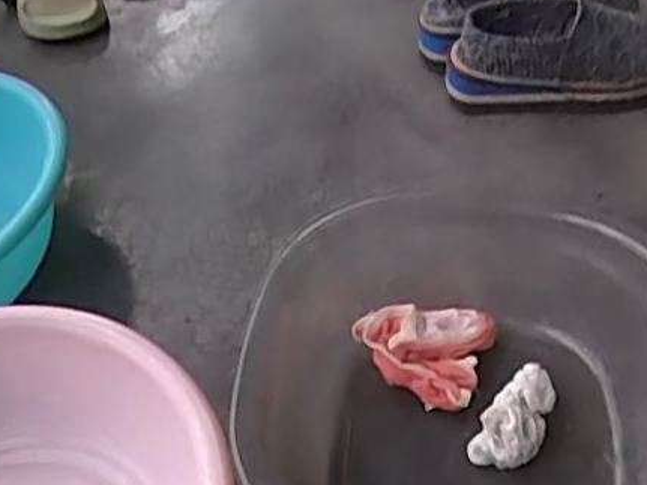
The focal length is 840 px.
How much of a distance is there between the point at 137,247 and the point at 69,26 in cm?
36.8

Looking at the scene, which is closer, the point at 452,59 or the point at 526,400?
the point at 526,400

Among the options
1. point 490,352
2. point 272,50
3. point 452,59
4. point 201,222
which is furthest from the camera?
point 272,50

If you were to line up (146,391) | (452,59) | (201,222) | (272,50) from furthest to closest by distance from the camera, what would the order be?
1. (272,50)
2. (452,59)
3. (201,222)
4. (146,391)

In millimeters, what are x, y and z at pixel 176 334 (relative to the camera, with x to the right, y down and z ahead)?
(-120, 75, 692)

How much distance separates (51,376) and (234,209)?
0.248 meters

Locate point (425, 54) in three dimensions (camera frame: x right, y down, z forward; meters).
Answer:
(0.113, -0.207, 0.919)

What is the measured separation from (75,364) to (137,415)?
5.8 centimetres

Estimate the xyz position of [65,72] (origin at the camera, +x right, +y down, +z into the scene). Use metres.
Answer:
(-0.298, -0.196, 0.978)

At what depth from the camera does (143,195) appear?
79.9 centimetres

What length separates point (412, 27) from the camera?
106.2 centimetres

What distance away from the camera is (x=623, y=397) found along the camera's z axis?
55.9 cm

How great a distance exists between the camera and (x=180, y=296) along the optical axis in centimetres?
72.2

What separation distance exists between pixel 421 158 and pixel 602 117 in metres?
0.203

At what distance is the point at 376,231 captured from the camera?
0.650 meters

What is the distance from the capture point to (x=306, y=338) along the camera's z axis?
651 millimetres

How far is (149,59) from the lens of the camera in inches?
38.80

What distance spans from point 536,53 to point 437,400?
1.256 feet

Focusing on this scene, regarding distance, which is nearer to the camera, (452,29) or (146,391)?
(146,391)

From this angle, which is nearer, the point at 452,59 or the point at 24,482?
the point at 24,482

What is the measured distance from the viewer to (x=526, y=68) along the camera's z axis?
0.815m

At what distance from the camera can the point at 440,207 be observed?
681 mm

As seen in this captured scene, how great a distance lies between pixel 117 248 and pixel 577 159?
0.439 meters
